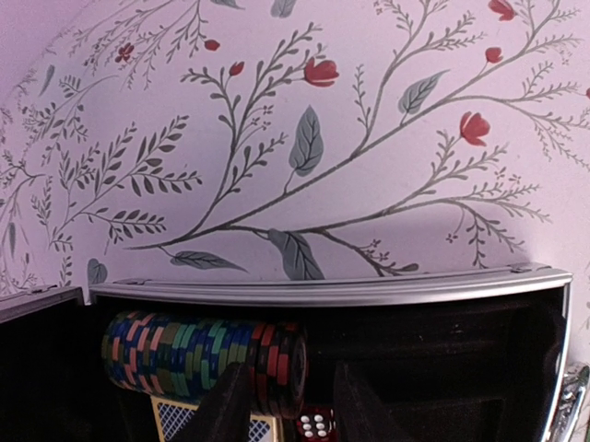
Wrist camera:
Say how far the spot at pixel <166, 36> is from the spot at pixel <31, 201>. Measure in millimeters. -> approximately 159 mm
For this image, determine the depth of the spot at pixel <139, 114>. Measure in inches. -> approximately 6.2 in
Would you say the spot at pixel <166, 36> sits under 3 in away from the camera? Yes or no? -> no
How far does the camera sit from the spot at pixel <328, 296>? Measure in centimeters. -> approximately 10.1 cm
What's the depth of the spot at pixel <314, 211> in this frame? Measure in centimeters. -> approximately 13.5 cm
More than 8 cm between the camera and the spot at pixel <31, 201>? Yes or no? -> yes
